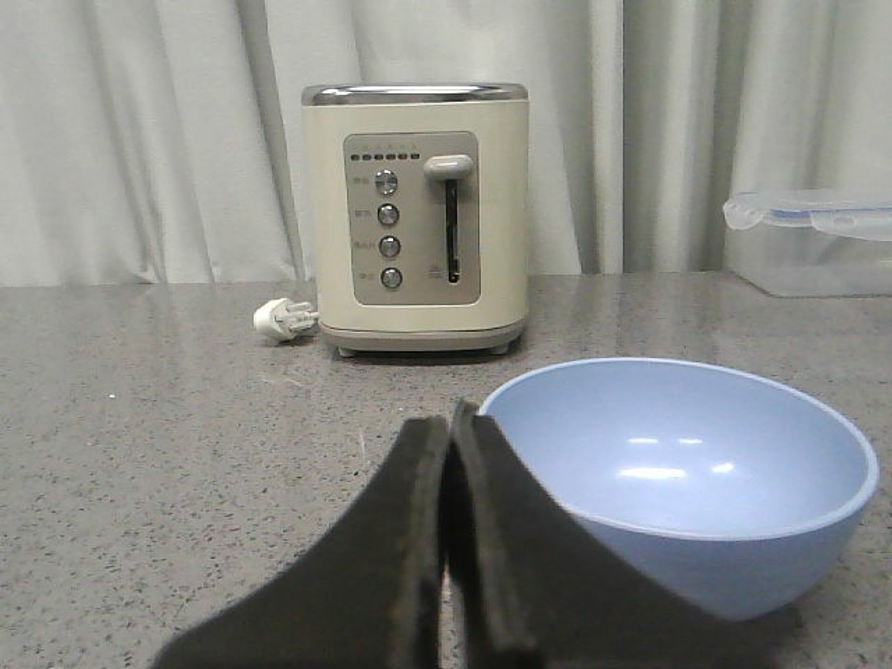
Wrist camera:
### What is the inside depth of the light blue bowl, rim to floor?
5.2 centimetres.

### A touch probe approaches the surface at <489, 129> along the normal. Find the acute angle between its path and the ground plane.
4°.

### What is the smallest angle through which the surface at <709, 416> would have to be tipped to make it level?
70°.

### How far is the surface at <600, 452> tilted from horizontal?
53°.

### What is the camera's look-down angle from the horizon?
19°.

